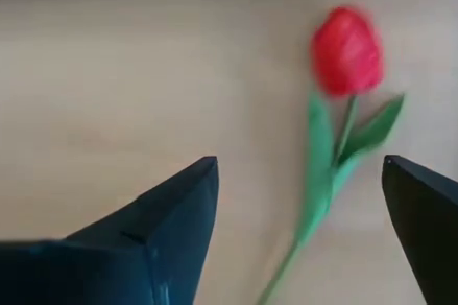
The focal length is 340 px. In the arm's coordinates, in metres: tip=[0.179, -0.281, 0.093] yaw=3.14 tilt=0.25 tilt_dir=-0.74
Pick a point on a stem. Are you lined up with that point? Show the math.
Stem: at (352, 110)
Going straight down, the gripper lands at: (315, 110)
Gap right in the picture ≈ 0.023 m
Gap up in the picture ≈ 0.001 m
Picture right, in the arm's axes = (cos(yaw), sin(yaw)) = (cos(3.14), sin(3.14)) = (-1.000, 0.002)
Picture up, in the arm's axes = (-sin(yaw), cos(yaw)) = (-0.002, -1.000)
Move = gap right × picture right + gap up × picture up = 0.023 × (-1.000, 0.002) + 0.001 × (-0.002, -1.000) = (-0.023, -0.001) m
New position = tip + move = (0.179, -0.281) + (-0.023, -0.001) = (0.156, -0.282) m
Length of the move = √((-0.023)² + (-0.001)²) = 0.023 m
Lined up (within 0.02 m)? 0.023 ≥ 0.02, so no
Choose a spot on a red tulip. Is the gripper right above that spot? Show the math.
Red tulip: at (346, 50)
Going straight down, the gripper lands at: (315, 110)
Gap right in the picture ≈ 0.017 m
Gap up in the picture ≈ 0.038 m
Picture right, in the arm's axes = (cos(yaw), sin(yaw)) = (cos(3.14), sin(3.14)) = (-1.000, 0.002)
Picture up, in the arm's axes = (-sin(yaw), cos(yaw)) = (-0.002, -1.000)
Move = gap right × picture right + gap up × picture up = 0.017 × (-1.000, 0.002) + 0.038 × (-0.002, -1.000) = (-0.017, -0.038) m
New position = tip + move = (0.179, -0.281) + (-0.017, -0.038) = (0.162, -0.319) m
Length of the move = √((-0.017)² + (-0.038)²) = 0.042 m
Lined up (within 0.02 m)? 0.042 ≥ 0.02, so no
